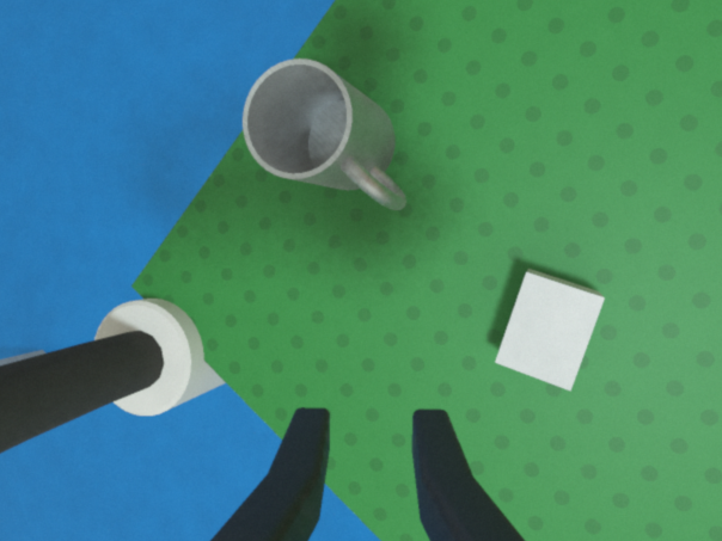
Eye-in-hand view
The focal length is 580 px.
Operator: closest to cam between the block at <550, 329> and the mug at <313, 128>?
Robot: the block
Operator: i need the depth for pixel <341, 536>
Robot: 123.8 centimeters
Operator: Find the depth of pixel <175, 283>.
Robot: 46.5 centimeters
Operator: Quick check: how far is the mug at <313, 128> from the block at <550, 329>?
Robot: 21.3 centimeters
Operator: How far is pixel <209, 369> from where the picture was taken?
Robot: 47.3 centimeters
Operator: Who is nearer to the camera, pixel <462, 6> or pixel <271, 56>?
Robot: pixel <462, 6>
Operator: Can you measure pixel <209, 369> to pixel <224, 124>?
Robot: 90.0 centimeters
